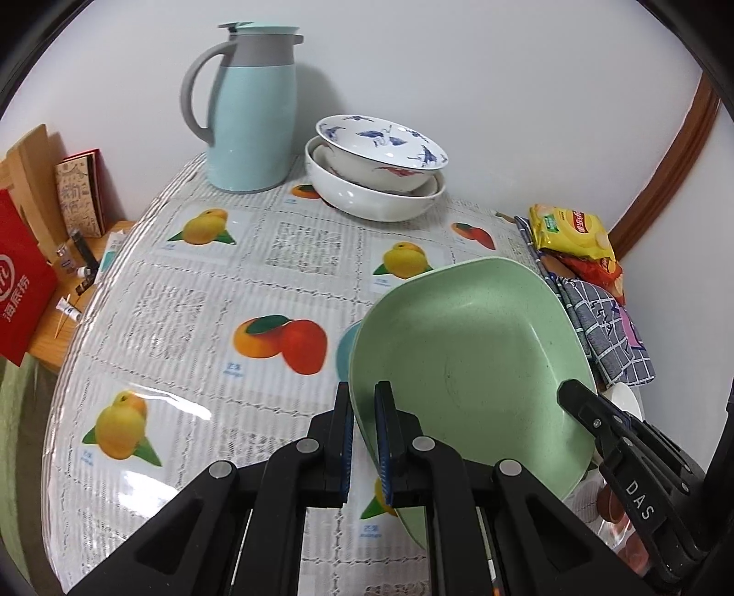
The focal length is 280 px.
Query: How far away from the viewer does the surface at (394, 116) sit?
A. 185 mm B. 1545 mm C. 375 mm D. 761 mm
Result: C.
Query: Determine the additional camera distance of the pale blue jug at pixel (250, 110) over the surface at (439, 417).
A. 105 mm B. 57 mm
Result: A.
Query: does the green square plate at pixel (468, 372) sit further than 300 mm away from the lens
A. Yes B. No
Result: B.
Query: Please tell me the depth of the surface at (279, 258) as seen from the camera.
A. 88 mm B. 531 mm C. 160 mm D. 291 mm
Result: D.
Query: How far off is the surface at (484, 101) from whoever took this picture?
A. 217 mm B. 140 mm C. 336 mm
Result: C.
